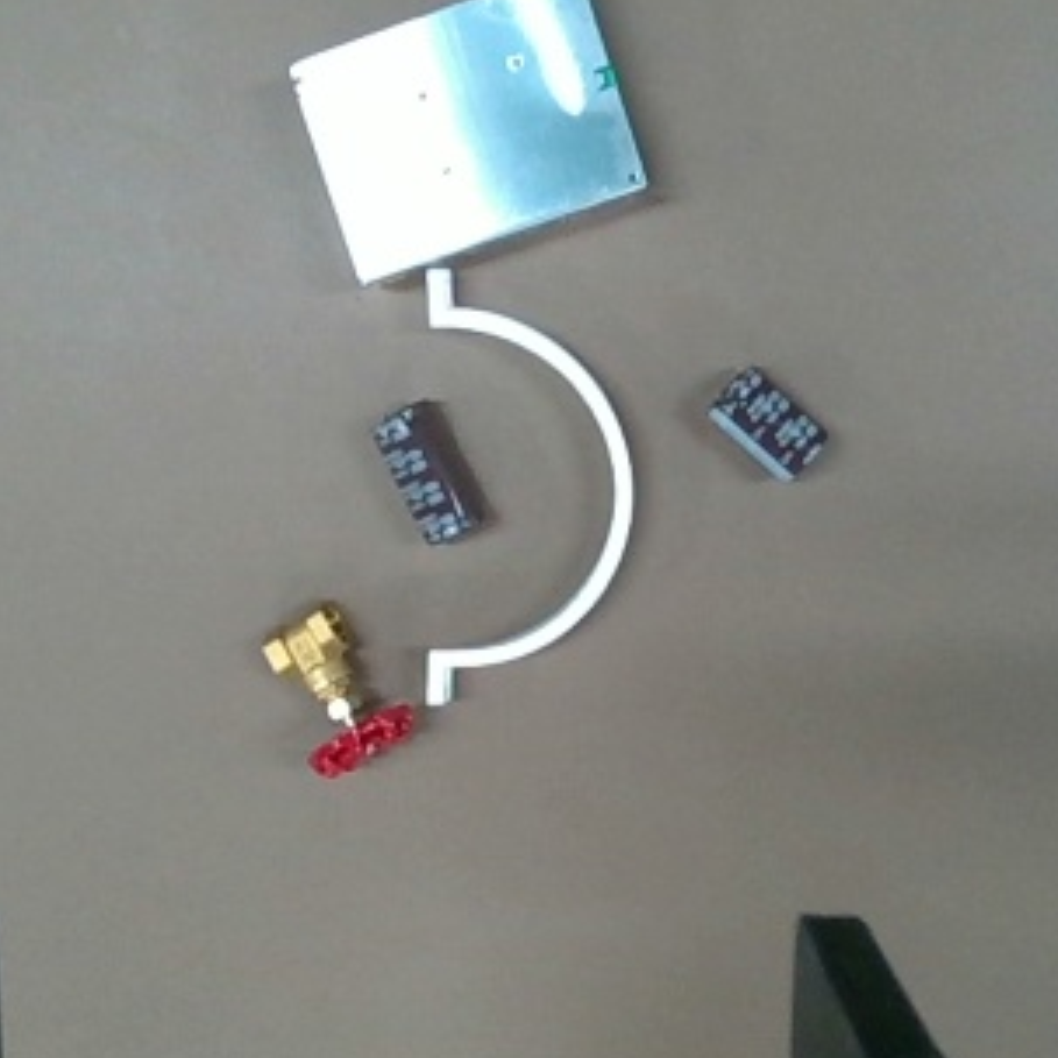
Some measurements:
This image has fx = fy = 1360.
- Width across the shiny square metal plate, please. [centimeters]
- For the shiny square metal plate, the width is 12.9 cm.
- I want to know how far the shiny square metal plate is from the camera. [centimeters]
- The shiny square metal plate sits 57.4 cm from the camera.
